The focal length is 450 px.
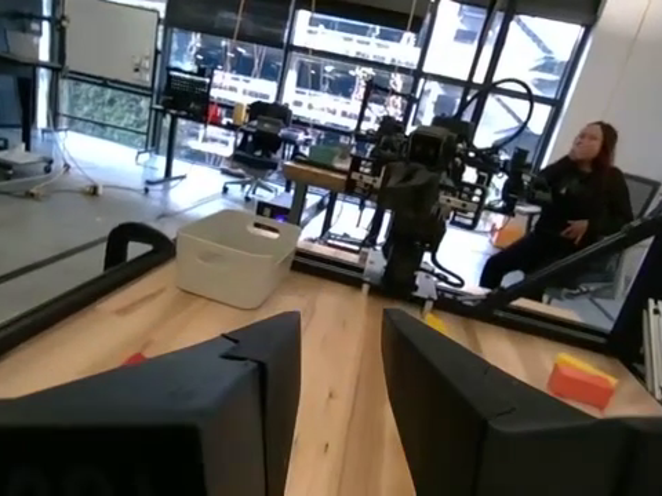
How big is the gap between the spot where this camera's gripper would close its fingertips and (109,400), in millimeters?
70

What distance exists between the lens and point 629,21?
142.93 inches

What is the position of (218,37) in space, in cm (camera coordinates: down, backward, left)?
(-193.4, -404.5, 104.0)

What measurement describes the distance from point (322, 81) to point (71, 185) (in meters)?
2.31

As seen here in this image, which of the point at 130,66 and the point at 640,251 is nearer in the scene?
the point at 640,251

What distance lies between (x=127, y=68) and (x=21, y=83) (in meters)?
0.94

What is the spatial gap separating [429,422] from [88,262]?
8.860 ft

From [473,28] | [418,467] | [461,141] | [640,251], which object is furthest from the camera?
[473,28]

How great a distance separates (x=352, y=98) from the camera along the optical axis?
13.006 feet

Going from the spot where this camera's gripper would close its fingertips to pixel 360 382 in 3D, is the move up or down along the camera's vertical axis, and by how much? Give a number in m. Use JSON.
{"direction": "down", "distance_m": 0.130}

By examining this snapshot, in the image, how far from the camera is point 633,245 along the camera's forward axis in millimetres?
705

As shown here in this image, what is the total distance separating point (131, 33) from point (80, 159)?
1.30 m

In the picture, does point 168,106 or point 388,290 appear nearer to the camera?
point 388,290

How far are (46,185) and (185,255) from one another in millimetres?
3493

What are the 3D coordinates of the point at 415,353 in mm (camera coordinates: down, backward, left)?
(19, -81, -15)

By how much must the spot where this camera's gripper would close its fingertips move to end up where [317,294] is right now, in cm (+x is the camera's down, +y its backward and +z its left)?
(5.3, -59.6, 2.5)

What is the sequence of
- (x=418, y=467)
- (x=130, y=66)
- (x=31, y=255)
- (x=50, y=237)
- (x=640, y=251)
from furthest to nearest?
(x=130, y=66) → (x=50, y=237) → (x=31, y=255) → (x=640, y=251) → (x=418, y=467)

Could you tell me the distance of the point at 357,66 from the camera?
154.39 inches

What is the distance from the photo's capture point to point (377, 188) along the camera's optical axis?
0.63 m

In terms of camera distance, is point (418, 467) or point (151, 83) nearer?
point (418, 467)

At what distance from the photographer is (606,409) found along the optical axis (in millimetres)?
575

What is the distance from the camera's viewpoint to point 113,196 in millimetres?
3584

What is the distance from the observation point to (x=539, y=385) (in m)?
0.59

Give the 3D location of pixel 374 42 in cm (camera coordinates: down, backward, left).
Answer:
(-177.5, -388.4, -36.5)

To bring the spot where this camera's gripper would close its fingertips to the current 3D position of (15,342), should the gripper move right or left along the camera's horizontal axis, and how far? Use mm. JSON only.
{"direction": "left", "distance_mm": 306}

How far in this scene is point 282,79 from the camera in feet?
13.20

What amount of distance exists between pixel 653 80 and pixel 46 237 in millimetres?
4537
